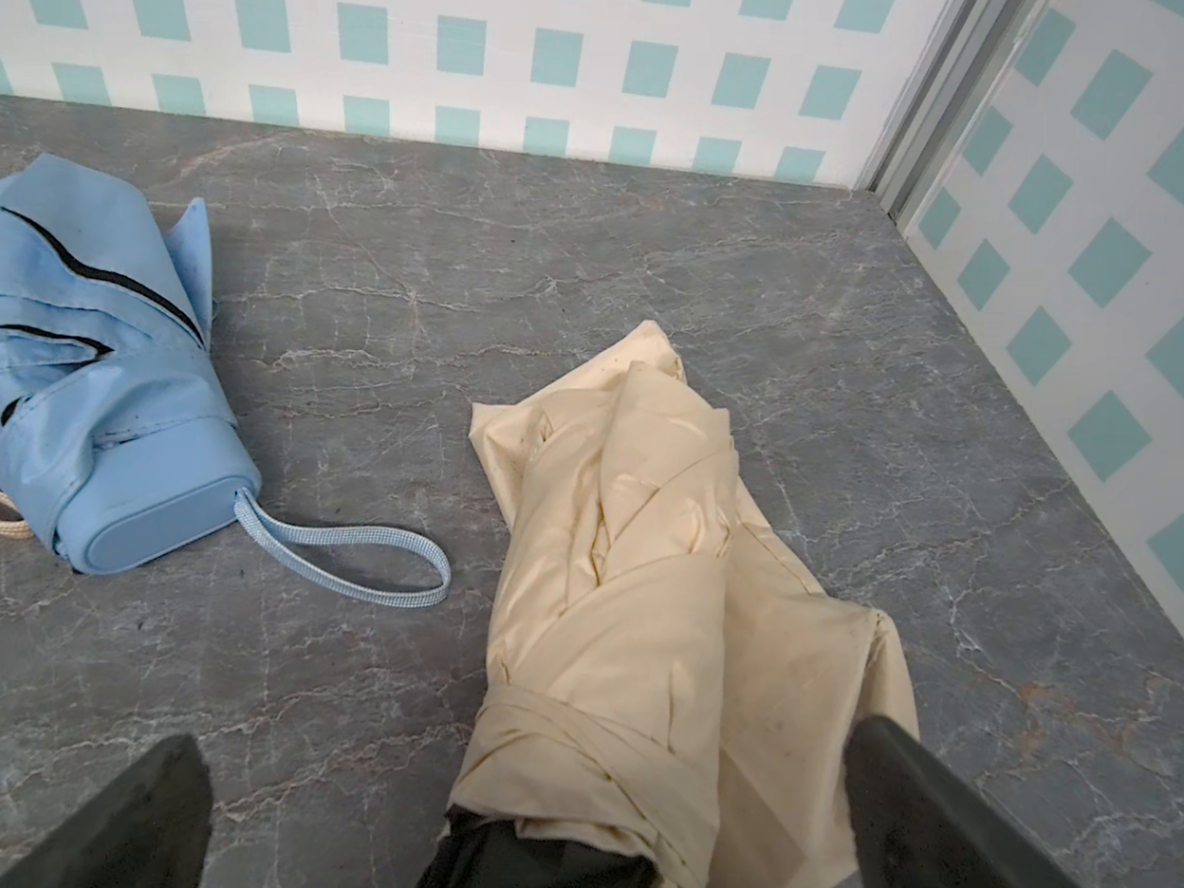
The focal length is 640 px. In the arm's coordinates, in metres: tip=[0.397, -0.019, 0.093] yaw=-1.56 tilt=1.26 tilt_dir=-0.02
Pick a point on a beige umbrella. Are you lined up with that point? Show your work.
Beige umbrella: pixel (633, 563)
Going straight down, the gripper lands at: (500, 845)
Error right in the image ≈ 0.032 m
Error up in the image ≈ 0.059 m
Image right, in the arm's axes = (cos(yaw), sin(yaw)) = (cos(-1.56), sin(-1.56)) = (0.011, -1.000)
Image up, in the arm's axes = (-sin(yaw), cos(yaw)) = (1.000, 0.011)
Move = error right × image right + error up × image up = 0.032 × (0.011, -1.000) + 0.059 × (1.000, 0.011) = (0.059, -0.031) m
New position = tip + move = (0.397, -0.019) + (0.059, -0.031) = (0.456, -0.050) m
Distance to move = √(0.059² + (-0.031)²) = 0.067 m
Lined up (within 0.02 m)? 0.067 ≥ 0.02, so no
